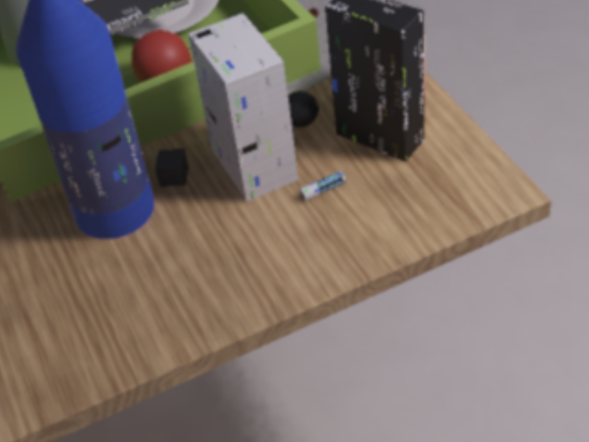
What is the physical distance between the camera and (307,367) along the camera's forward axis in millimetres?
1788

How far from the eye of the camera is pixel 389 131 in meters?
1.127

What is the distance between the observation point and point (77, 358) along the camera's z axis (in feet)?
3.309

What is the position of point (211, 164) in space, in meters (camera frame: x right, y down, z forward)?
(-0.093, -0.064, 1.175)

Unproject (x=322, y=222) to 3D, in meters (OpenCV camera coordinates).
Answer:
(0.029, 0.002, 1.098)

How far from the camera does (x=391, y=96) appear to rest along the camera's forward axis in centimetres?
108.8

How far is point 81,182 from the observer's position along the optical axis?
104.9 cm

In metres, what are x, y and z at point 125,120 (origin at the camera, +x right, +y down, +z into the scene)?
(-0.167, -0.100, 1.029)

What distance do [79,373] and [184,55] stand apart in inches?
16.17

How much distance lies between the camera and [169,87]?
1.170 metres

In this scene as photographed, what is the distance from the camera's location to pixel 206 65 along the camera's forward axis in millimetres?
1049

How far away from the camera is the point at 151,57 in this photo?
1204 mm

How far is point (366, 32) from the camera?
1.046 m

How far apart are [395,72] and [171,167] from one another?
0.266 meters
